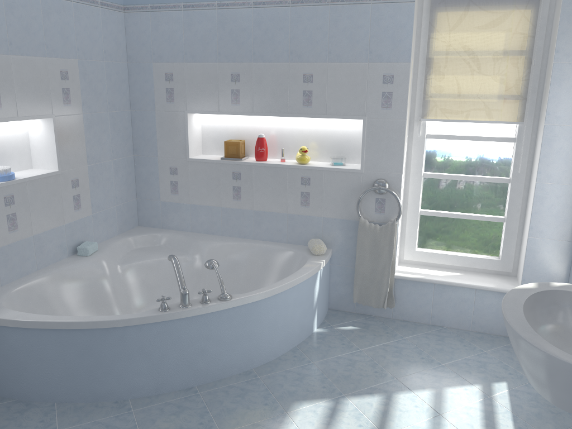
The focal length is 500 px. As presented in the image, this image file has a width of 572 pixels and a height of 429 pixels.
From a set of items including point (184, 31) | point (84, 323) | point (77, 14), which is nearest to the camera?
point (84, 323)

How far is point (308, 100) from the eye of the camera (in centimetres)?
319

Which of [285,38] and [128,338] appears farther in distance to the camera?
[285,38]

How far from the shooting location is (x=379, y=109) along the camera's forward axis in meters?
3.06

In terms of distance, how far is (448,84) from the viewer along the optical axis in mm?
3056

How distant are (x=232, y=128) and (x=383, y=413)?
2178 mm

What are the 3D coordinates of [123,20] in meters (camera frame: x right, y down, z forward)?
(-1.14, -1.36, 3.46)

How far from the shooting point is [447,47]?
301 cm

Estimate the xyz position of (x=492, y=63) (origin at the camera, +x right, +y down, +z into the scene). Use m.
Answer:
(1.23, -0.90, 2.95)

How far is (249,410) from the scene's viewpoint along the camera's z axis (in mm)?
2414

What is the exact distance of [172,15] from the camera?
3350 mm

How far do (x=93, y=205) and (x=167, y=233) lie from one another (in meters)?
0.59

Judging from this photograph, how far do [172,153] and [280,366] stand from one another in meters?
1.73

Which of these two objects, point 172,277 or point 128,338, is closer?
point 128,338

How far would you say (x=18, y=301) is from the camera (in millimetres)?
2681

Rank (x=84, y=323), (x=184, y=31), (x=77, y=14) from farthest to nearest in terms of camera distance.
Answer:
(x=184, y=31) → (x=77, y=14) → (x=84, y=323)

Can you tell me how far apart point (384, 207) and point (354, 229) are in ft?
0.83

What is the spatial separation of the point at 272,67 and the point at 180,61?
2.22 feet

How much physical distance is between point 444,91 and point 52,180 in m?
2.46

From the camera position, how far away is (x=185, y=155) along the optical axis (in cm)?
358

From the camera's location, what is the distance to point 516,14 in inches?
112

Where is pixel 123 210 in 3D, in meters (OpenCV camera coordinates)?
(-1.20, -0.03, 3.67)
